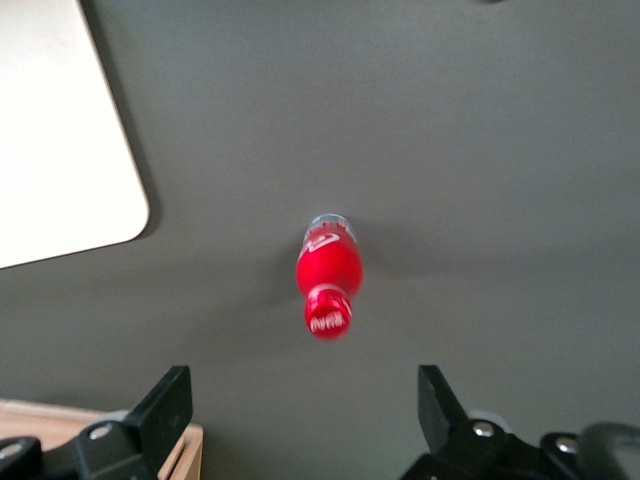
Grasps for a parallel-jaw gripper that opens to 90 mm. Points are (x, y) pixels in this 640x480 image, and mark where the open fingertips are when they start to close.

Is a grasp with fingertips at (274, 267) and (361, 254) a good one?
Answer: No

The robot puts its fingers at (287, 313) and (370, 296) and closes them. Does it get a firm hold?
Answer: Yes

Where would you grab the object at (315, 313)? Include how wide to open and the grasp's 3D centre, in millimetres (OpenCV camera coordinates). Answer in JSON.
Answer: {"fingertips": [[277, 274], [382, 296]], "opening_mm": 68, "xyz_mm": [4, 29, 245]}

